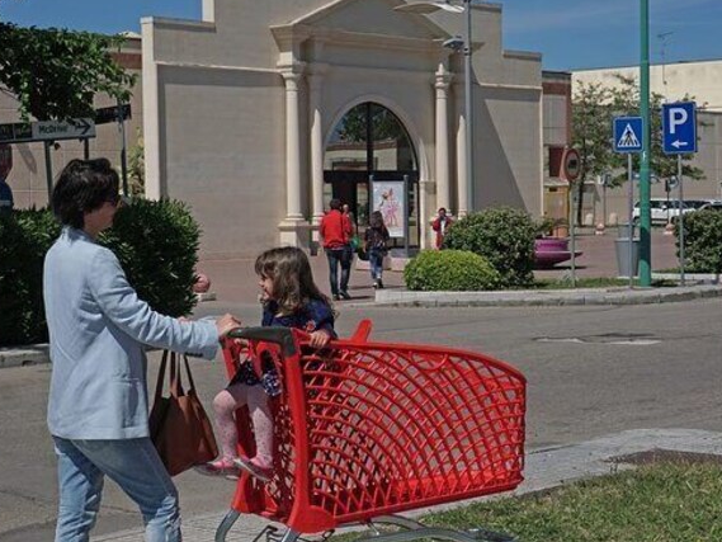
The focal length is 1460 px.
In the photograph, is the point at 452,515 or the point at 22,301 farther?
the point at 22,301

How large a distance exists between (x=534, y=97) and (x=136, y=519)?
48163 millimetres

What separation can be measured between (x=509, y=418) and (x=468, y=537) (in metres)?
0.56

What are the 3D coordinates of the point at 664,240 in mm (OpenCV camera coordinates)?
(11678, -1172, 56585)

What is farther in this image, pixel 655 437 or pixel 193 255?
pixel 193 255

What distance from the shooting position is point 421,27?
164 ft

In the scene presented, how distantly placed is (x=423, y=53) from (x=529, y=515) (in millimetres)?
43213

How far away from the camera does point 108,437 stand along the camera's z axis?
5.48 metres

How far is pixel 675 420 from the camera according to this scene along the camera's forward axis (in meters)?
12.2

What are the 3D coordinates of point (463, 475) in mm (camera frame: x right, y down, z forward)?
(445, 886, 6335)

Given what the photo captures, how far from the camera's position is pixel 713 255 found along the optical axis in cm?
3089

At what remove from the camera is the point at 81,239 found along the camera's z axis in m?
5.70

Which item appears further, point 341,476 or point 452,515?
point 452,515

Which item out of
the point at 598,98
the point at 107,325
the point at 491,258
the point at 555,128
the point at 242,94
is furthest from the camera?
the point at 598,98

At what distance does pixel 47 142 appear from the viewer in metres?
22.2

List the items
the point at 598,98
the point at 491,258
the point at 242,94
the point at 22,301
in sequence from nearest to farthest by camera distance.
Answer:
the point at 22,301 < the point at 491,258 < the point at 242,94 < the point at 598,98

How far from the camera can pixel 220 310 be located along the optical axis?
2634cm

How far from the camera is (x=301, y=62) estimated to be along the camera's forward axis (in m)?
46.0

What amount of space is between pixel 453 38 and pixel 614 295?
2124cm

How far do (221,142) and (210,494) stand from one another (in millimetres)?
34911

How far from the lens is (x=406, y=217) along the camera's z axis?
4148cm

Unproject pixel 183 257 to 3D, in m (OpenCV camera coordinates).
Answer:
(-2.49, -0.20, 20.39)

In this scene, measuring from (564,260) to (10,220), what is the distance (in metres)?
24.3
